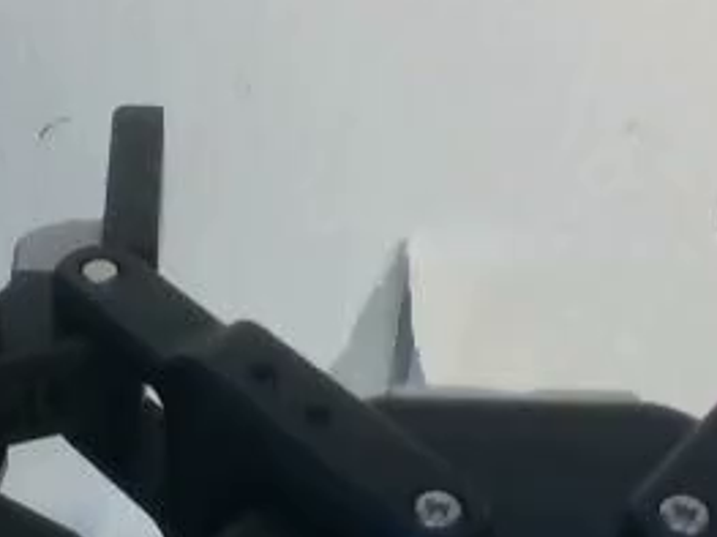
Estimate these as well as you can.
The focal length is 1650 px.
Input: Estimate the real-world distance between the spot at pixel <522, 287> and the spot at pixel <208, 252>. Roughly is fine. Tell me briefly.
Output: My estimate is 13 cm.
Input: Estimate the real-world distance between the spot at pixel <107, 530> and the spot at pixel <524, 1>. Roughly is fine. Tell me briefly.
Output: My estimate is 35 cm.
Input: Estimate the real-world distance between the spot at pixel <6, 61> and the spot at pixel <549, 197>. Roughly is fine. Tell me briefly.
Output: My estimate is 22 cm.
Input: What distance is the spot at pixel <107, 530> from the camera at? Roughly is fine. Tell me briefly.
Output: Close to 81 cm.
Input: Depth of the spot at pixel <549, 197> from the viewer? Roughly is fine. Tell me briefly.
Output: Roughly 68 cm from the viewpoint.
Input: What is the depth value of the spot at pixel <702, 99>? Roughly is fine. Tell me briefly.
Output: Around 65 cm.
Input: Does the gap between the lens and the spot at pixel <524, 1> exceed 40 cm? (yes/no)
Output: Yes
